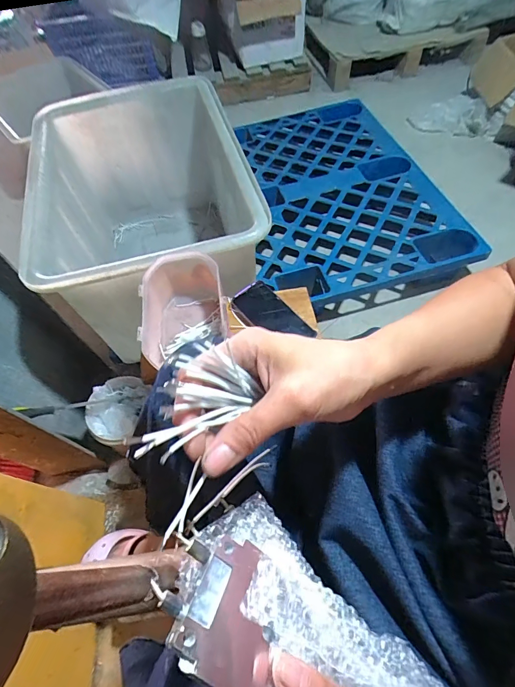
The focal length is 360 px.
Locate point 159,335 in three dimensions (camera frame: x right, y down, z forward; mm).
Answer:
(-178, -15, 659)

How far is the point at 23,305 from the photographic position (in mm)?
817

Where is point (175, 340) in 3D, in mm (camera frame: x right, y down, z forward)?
(-149, -6, 659)

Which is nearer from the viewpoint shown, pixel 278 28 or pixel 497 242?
pixel 497 242

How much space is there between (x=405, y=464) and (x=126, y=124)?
1.087 meters

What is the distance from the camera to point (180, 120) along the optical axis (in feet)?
3.219

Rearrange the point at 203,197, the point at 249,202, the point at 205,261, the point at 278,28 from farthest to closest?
1. the point at 278,28
2. the point at 203,197
3. the point at 249,202
4. the point at 205,261

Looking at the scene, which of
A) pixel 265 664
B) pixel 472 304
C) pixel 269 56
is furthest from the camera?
pixel 269 56

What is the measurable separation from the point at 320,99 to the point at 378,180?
0.944m

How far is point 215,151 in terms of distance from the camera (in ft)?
3.562

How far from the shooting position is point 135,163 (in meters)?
1.104

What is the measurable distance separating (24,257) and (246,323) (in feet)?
1.417

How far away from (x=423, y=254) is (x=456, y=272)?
117 millimetres

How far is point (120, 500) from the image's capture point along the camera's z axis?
3.023ft

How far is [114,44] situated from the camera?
1.547 meters

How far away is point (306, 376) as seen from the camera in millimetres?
212

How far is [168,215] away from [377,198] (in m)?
0.731

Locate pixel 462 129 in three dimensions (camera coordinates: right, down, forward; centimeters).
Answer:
(89.0, -92.8, 157.2)

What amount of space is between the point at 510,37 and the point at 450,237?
901mm

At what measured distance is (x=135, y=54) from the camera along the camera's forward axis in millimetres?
1567

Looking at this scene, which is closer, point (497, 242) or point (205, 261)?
point (205, 261)

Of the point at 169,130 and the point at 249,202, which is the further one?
the point at 169,130

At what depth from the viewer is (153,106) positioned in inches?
37.10
